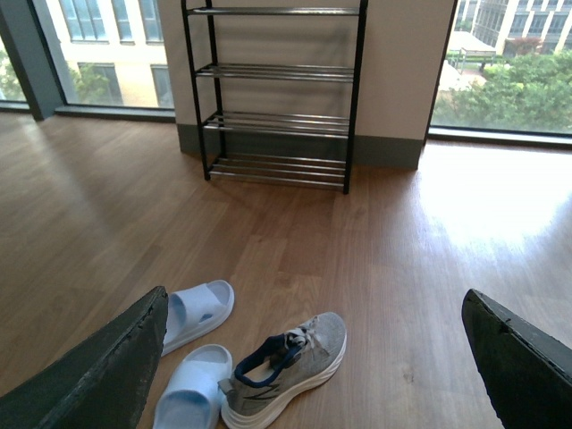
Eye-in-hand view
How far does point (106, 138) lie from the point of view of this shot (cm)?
156.2cm
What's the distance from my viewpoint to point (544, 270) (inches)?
33.7in
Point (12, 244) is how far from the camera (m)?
0.919m
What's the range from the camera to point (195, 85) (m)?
1.188m
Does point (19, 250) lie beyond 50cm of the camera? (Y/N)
Y
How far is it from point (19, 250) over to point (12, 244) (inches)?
1.6in
